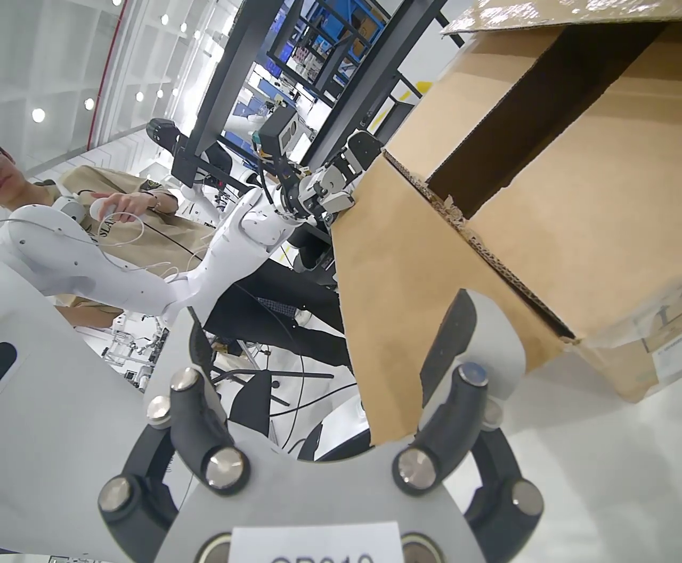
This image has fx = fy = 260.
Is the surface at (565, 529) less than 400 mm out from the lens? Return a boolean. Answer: True
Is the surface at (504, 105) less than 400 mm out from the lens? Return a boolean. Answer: True
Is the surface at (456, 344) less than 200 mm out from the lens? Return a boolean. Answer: True
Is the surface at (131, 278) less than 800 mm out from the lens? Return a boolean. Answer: True
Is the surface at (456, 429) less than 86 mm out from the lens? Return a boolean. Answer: True
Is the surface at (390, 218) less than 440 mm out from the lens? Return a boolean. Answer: True
